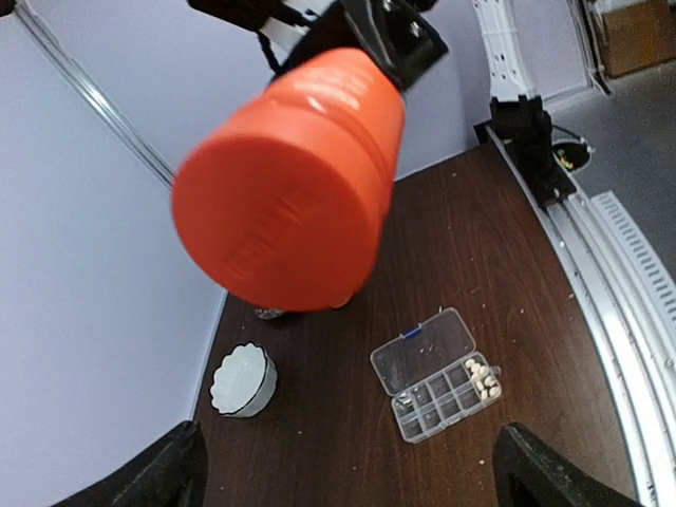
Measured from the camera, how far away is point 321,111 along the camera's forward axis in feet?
0.248

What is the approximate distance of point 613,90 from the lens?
555mm

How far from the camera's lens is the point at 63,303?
1.672ft

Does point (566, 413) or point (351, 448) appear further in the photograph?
point (351, 448)

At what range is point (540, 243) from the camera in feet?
1.518

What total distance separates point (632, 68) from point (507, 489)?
35.42 inches

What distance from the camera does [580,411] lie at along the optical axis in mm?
301

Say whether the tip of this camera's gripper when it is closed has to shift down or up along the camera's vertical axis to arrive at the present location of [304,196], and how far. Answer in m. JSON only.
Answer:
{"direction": "up", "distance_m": 0.066}

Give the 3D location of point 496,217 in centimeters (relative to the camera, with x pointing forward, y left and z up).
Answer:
(54.3, -24.3, 7.6)

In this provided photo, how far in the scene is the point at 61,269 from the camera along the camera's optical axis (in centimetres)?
52.4

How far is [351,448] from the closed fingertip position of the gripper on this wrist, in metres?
0.381

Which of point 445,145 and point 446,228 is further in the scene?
point 445,145

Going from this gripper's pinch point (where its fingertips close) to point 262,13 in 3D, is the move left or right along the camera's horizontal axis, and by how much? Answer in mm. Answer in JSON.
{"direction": "left", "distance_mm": 49}

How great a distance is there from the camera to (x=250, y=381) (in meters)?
0.590

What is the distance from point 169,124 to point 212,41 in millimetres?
240

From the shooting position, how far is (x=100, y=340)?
55.3 centimetres

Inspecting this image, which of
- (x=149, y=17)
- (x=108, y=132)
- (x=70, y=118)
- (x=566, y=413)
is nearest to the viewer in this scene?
(x=566, y=413)

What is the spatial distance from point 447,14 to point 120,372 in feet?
3.055

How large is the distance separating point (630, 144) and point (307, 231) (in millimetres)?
660

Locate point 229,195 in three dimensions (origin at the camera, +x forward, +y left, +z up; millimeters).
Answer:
(71, 25, 14)

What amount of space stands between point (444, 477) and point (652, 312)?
0.308m

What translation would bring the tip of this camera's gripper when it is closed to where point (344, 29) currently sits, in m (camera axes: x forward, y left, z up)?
(0.073, 0.003, 0.181)

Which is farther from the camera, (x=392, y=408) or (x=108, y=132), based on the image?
(x=108, y=132)

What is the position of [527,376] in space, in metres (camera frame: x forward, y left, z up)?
(0.362, -0.207, -0.130)

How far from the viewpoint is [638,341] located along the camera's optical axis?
11.79 inches

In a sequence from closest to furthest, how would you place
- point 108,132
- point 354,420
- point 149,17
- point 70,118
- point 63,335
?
point 354,420
point 63,335
point 149,17
point 70,118
point 108,132

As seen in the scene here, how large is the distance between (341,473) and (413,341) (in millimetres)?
198
